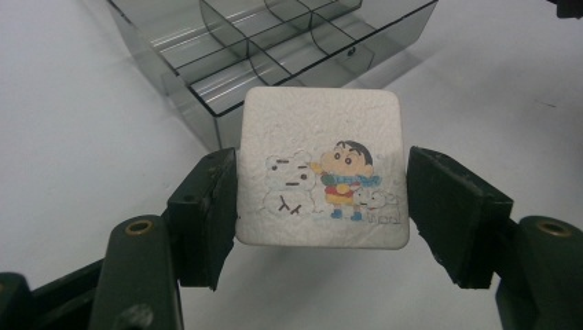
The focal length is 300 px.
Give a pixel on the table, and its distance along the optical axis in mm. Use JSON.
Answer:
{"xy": [84, 138], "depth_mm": 175}

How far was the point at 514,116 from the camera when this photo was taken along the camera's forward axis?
0.212 meters

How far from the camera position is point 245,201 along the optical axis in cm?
9.0

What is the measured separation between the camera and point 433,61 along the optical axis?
0.241 m

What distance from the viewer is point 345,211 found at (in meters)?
0.089

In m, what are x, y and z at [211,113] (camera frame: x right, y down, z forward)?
(-0.036, -0.023, 0.134)

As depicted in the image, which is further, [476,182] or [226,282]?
[226,282]

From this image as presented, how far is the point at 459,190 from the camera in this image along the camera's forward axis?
7.0cm

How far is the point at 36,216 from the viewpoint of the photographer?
0.148 m

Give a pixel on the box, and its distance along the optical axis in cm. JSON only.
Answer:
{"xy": [275, 47], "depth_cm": 22.4}

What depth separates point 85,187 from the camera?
6.22 inches

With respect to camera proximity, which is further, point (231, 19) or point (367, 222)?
point (231, 19)

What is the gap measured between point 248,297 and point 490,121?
196 millimetres

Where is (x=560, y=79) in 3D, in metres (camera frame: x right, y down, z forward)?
(0.217, -0.070, 0.239)

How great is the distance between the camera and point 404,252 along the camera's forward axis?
15.1 cm

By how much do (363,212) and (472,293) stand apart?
0.097 m

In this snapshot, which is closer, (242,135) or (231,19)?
(242,135)

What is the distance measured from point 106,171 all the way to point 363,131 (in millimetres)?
144

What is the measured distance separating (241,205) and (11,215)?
5.40 inches
